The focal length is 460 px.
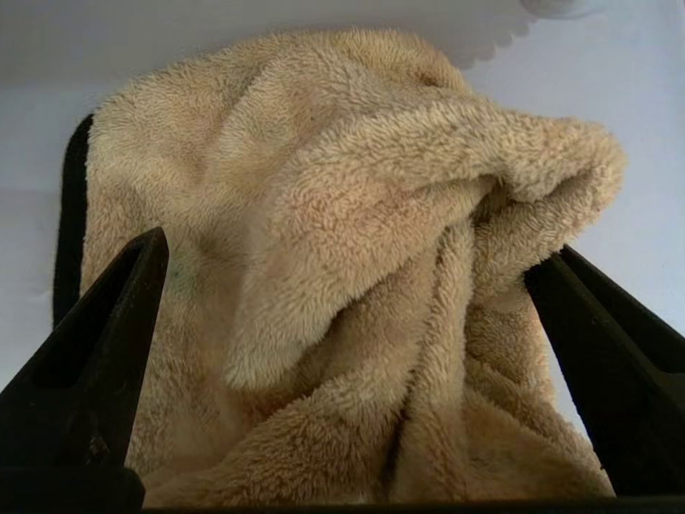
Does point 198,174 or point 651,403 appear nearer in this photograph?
point 651,403

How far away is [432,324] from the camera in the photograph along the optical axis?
0.095m

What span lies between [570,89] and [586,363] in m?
0.122

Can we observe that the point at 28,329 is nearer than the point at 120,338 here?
No

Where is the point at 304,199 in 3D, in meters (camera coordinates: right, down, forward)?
(-0.008, -0.012, 0.093)

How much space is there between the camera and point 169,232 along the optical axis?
0.375ft

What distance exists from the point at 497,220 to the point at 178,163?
0.081 metres

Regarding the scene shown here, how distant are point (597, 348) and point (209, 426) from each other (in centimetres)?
8.3

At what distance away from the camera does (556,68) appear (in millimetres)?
170

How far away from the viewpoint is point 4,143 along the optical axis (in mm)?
124

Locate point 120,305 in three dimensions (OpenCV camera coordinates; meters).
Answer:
(-0.043, 0.009, 0.085)

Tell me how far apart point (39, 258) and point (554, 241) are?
13.2 cm

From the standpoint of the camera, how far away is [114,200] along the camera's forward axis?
0.118 metres

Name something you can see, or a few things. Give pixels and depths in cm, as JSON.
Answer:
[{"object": "towel", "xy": [340, 235], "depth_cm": 9.2}]

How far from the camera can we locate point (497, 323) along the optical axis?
0.370 feet

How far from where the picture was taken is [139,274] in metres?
0.093

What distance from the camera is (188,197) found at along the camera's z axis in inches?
4.52
